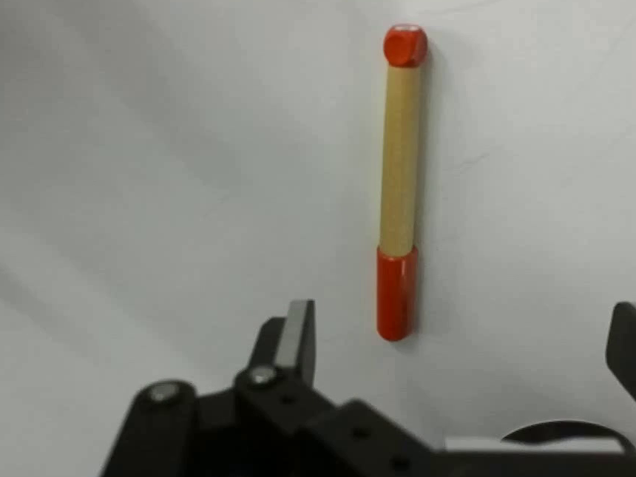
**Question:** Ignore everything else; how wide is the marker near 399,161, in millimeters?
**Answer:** About 14 millimeters.

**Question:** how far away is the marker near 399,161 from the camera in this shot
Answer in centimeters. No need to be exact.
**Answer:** About 19 centimeters.

